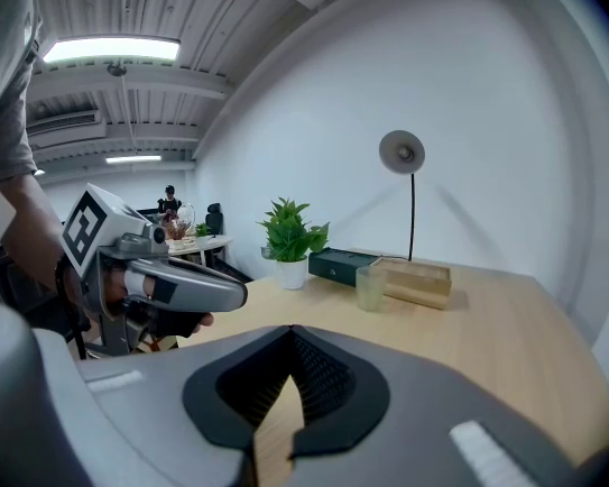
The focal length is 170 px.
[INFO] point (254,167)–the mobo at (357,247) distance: Not found.
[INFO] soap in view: No.
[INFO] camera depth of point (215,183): 252 cm.
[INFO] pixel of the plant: (289,239)
